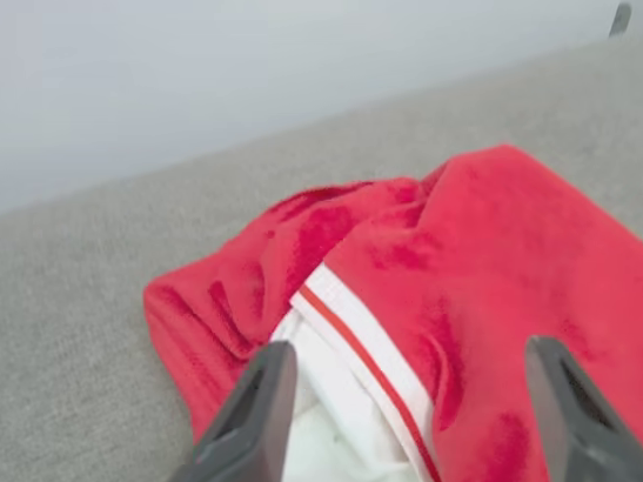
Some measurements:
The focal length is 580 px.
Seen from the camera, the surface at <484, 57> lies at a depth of 24.1 inches.
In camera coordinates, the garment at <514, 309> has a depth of 6.8 inches.
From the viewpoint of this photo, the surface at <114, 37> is 17.4 inches away.
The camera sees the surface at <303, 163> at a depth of 14.8 inches.
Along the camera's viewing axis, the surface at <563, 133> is 14.6 inches out.
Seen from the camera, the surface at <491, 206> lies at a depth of 8.0 inches.
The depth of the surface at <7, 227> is 14.2 inches.
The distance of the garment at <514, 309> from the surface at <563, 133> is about 9.5 inches.
